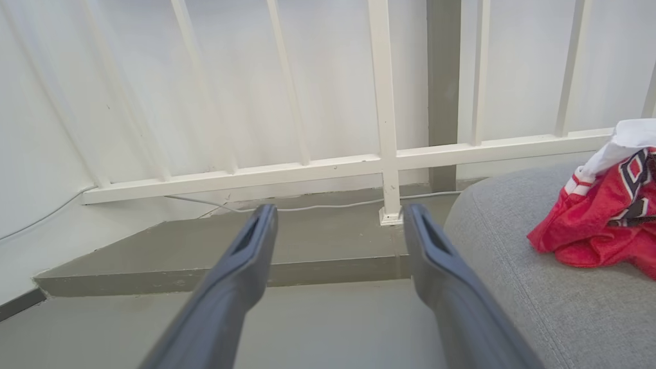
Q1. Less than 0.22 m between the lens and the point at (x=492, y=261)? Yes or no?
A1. no

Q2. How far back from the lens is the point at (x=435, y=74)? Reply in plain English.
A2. The camera is 0.833 m from the point at (x=435, y=74).

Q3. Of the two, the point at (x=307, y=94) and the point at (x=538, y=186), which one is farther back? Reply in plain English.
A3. Farther: the point at (x=307, y=94)

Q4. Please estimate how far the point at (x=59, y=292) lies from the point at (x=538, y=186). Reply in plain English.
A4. They're about 1.183 m apart.

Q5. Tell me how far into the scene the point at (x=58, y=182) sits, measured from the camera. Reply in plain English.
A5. About 0.826 m.

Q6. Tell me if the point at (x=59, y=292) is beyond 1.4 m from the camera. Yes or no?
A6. no

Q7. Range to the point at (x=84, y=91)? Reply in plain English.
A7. The point at (x=84, y=91) sits about 0.808 m away.

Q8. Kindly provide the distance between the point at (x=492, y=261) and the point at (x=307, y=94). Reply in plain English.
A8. Estimated: 0.742 m.

